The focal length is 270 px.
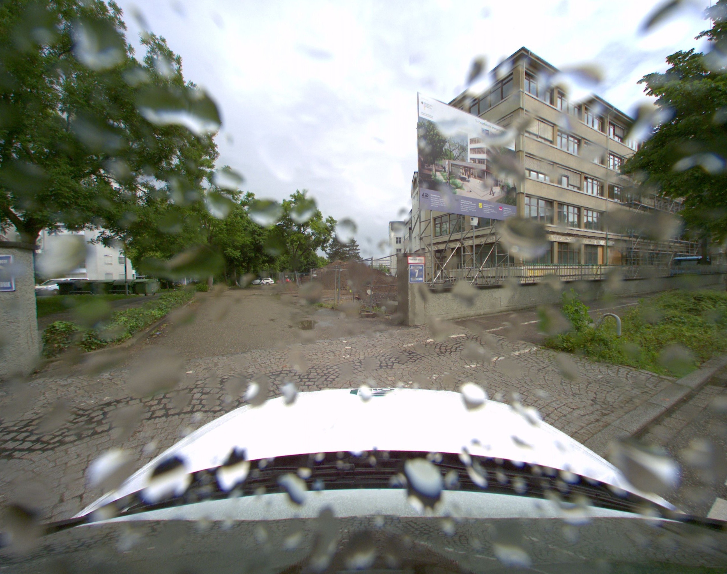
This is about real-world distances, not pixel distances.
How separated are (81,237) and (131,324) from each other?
187 feet

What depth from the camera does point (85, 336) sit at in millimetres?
4730

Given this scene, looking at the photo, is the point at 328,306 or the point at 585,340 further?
the point at 328,306

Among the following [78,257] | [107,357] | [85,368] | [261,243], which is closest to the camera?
[85,368]

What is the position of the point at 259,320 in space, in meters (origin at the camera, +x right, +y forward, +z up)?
(-3.59, 8.95, -1.15)

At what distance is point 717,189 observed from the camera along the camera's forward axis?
9.30 m

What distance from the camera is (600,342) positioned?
16.3 ft

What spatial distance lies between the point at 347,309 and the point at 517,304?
6.41 meters

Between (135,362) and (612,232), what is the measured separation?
46.4 m

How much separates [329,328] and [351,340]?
1328mm

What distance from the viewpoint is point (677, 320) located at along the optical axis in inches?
248

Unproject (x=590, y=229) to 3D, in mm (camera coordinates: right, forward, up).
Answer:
(25659, 31421, 6339)

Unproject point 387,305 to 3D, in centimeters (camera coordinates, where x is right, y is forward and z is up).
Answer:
(69, 1013, -73)

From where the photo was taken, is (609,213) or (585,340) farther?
(609,213)

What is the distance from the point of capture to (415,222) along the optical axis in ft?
30.4

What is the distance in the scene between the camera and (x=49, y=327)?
14.8 ft

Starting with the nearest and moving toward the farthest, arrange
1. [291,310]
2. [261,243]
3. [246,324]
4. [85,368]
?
[85,368] < [246,324] < [291,310] < [261,243]

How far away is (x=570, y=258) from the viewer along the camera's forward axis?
2991 centimetres

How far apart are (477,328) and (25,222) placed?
724 inches

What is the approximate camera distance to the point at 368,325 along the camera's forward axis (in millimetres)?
7447

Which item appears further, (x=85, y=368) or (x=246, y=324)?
(x=246, y=324)

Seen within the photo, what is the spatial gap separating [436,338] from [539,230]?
1044 inches

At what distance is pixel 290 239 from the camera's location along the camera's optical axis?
30406 mm
